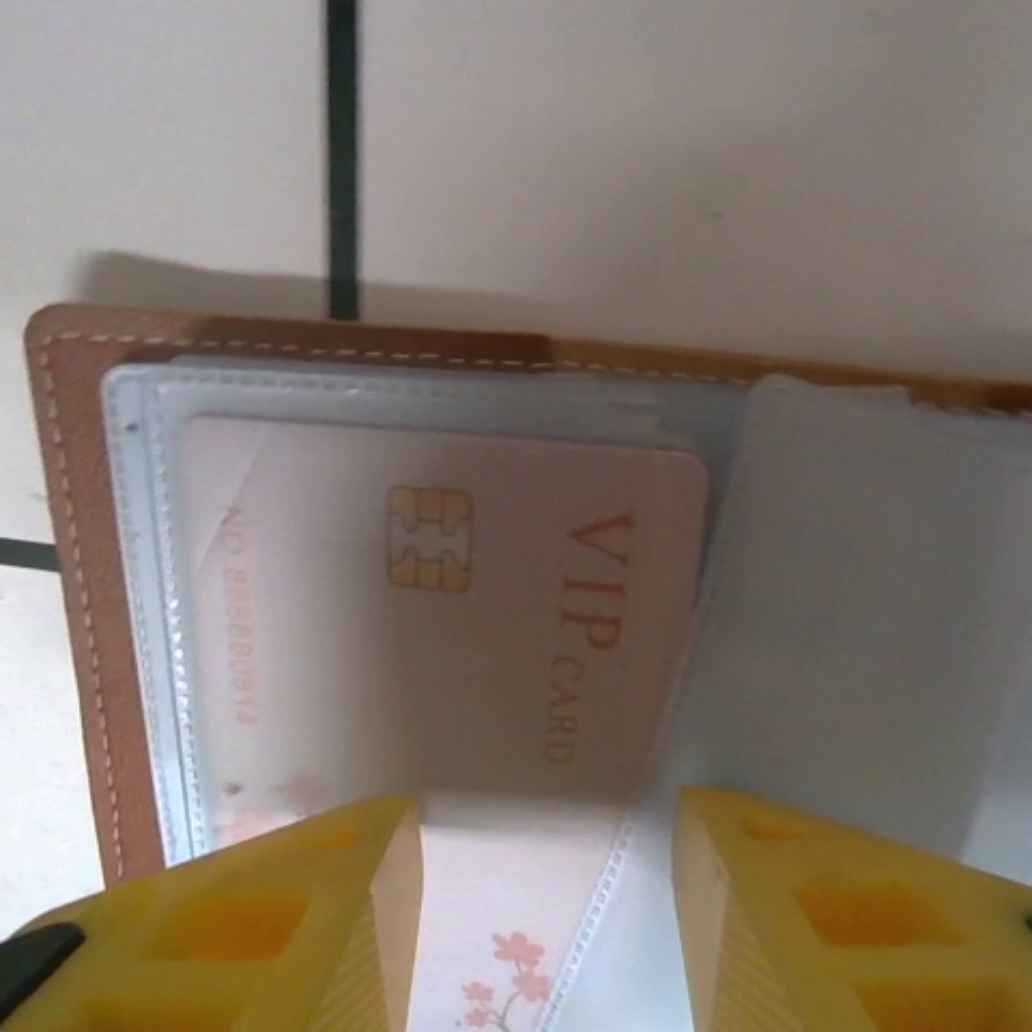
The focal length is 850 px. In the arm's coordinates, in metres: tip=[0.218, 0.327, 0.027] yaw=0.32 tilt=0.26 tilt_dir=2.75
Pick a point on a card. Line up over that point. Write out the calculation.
Card: at (446, 618)
Going straight down, the gripper lands at: (559, 796)
Offset right in the image ≈ -0.011 m
Offset up in the image ≈ 0.023 m
Image right, in the arm's axes = (cos(yaw), sin(yaw)) = (cos(0.32), sin(0.32)) = (0.949, 0.315)
Image up, in the arm's axes = (-sin(yaw), cos(yaw)) = (-0.315, 0.949)
Move = offset right × image right + offset up × image up = -0.011 × (0.949, 0.315) + 0.023 × (-0.315, 0.949) = (-0.018, 0.018) m
Goal = tip + move = (0.218, 0.327) + (-0.018, 0.018) = (0.200, 0.345) m
Length of the move = √((-0.018)² + 0.018²) = 0.025 m
Lined up already (within 0.02 m)? 0.025 ≥ 0.02, so no
